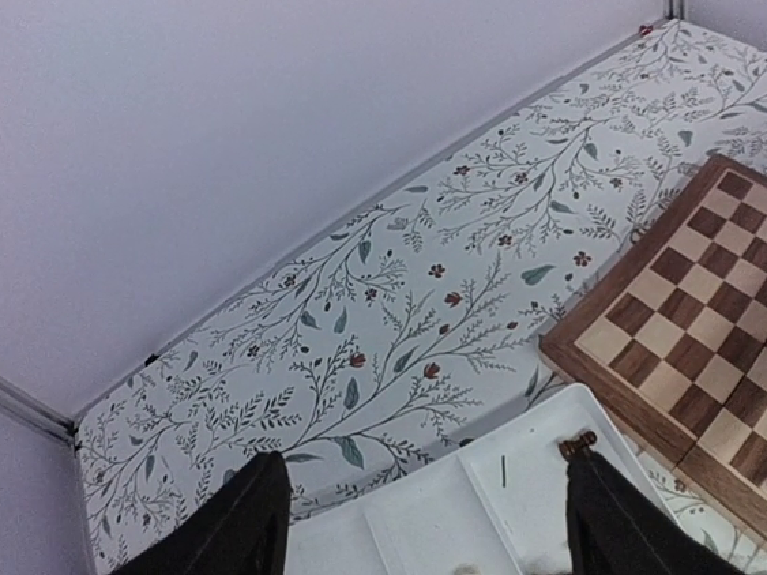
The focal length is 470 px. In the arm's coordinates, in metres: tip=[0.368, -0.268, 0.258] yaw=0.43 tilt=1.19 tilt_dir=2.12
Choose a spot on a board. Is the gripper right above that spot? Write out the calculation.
Board: at (718, 339)
Going straight down, the gripper lands at: (525, 547)
Error right in the image ≈ 0.166 m
Error up in the image ≈ 0.122 m
Image right, in the arm's axes = (cos(yaw), sin(yaw)) = (cos(0.43), sin(0.43)) = (0.909, 0.417)
Image up, in the arm's axes = (-sin(yaw), cos(yaw)) = (-0.417, 0.909)
Move = error right * image right + error up * image up = 0.166 * (0.909, 0.417) + 0.122 * (-0.417, 0.909) = (0.100, 0.180) m
Goal = tip + move = (0.368, -0.268) + (0.100, 0.180) = (0.468, -0.088) m
Distance to move = sqrt(0.100^2 + 0.180^2) = 0.206 m
Lined up (within 0.02 m)? 0.206 >= 0.02, so no
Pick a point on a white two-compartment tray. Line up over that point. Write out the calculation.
White two-compartment tray: at (451, 514)
Going straight down, the gripper lands at: (525, 547)
Error right in the image ≈ -0.054 m
Error up in the image ≈ 0.029 m
Image right, in the arm's axes = (cos(yaw), sin(yaw)) = (cos(0.43), sin(0.43)) = (0.909, 0.417)
Image up, in the arm's axes = (-sin(yaw), cos(yaw)) = (-0.417, 0.909)
Move = error right * image right + error up * image up = -0.054 * (0.909, 0.417) + 0.029 * (-0.417, 0.909) = (-0.061, 0.004) m
Goal = tip + move = (0.368, -0.268) + (-0.061, 0.004) = (0.307, -0.264) m
Distance to move = sqrt((-0.061)^2 + 0.004^2) = 0.061 m
Lined up to begin with (within 0.02 m)? 0.061 >= 0.02, so no
